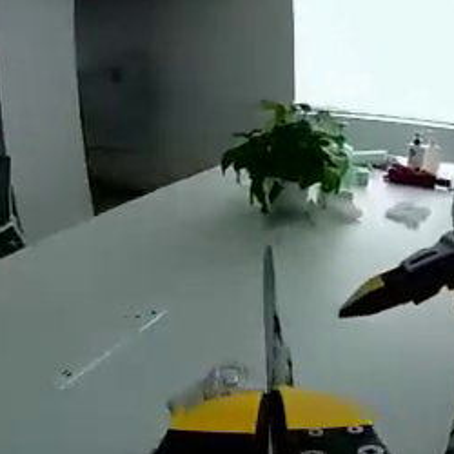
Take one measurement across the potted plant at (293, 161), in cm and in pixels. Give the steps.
True size ≈ 32.3 cm
Endpoints: (252, 129), (333, 192)
Apparent size = √((333 − 252)² + (192 − 129)²) = 103 px
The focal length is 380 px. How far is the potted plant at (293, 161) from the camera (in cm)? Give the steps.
Depth = focal length × true size / apparent size = 380 × 32.3 / 103 = 119.2 cm
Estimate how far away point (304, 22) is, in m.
2.42
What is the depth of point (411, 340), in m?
0.63
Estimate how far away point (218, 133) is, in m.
2.99
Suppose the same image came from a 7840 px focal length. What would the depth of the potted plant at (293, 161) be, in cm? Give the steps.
Depth = focal length × true size / apparent size = 7840 × 32.3 / 103 = 2458.6 cm
